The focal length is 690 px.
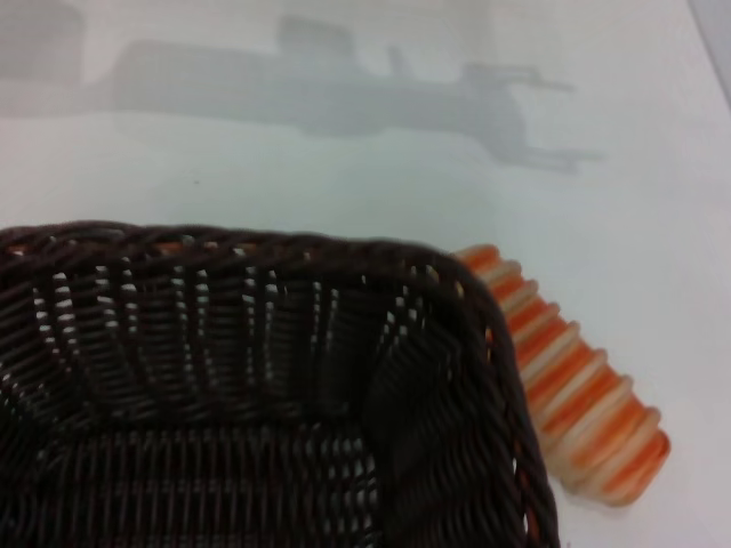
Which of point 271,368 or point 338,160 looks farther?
point 338,160

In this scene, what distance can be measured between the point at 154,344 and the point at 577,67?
0.383 metres

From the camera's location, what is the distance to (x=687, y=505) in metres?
0.347

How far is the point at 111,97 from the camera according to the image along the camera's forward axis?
37.3 centimetres

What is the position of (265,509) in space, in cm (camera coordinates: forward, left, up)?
(27.8, 4.3, -9.3)

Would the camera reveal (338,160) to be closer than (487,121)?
Yes

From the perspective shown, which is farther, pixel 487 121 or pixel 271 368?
pixel 487 121

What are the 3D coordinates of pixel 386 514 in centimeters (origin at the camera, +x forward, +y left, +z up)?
(29.0, -0.6, -10.0)

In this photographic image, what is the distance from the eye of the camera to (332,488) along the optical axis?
29.2 centimetres

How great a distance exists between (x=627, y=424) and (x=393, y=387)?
109mm

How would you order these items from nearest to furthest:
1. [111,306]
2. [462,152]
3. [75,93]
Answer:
[111,306] < [75,93] < [462,152]

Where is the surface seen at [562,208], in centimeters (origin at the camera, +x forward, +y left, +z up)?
(43.1, -11.7, 4.2)

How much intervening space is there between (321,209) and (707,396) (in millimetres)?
237

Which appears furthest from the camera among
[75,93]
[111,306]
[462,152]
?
[462,152]

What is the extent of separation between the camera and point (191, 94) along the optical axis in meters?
0.390

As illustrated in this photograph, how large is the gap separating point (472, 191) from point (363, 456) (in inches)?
7.22

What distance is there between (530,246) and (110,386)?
0.244 m

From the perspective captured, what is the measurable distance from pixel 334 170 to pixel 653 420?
0.209 m

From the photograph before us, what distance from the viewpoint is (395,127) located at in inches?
16.72

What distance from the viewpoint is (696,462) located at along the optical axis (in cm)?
36.1

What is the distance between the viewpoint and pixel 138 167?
1.163 feet

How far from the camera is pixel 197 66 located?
0.402 meters

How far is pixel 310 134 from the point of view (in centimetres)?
40.1
